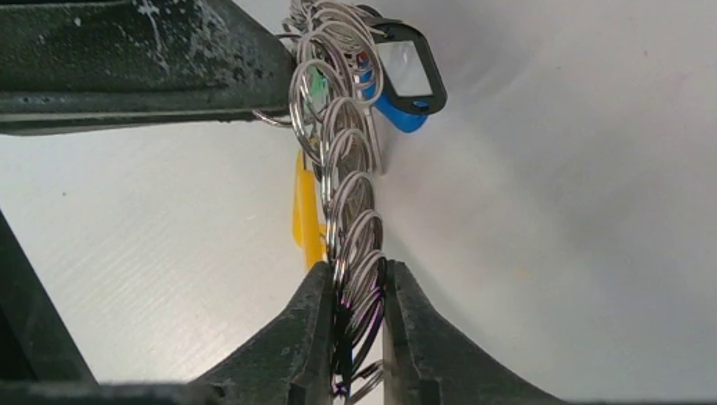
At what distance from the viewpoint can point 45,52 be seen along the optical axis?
117 millimetres

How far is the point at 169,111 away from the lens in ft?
0.40

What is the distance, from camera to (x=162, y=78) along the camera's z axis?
0.12 metres

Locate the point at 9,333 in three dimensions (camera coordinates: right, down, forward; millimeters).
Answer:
(-164, 62, 280)

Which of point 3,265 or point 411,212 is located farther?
point 3,265

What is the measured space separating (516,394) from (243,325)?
7.33 inches

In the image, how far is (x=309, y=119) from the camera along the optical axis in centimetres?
14.0

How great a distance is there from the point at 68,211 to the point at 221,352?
10.6cm

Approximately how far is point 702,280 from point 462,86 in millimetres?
116

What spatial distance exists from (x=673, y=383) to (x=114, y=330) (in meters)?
0.22

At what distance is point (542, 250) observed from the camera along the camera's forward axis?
222 mm

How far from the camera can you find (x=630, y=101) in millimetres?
229

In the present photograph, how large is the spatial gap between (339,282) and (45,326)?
204 millimetres

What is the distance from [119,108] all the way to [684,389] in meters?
0.19

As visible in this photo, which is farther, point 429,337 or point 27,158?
point 27,158

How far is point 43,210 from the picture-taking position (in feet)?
0.94

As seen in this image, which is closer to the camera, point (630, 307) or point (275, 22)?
point (630, 307)

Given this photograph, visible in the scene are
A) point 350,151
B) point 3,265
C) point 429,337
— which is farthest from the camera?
point 3,265

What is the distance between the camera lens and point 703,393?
19.6 centimetres

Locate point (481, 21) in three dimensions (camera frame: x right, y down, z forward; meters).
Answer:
(0.053, -0.077, 0.254)

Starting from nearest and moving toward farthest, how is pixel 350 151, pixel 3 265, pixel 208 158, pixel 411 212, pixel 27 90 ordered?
pixel 27 90 < pixel 350 151 < pixel 411 212 < pixel 208 158 < pixel 3 265

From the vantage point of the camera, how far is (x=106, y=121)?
12.2 centimetres

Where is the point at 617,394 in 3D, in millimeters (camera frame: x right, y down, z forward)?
(89, 66, 203)
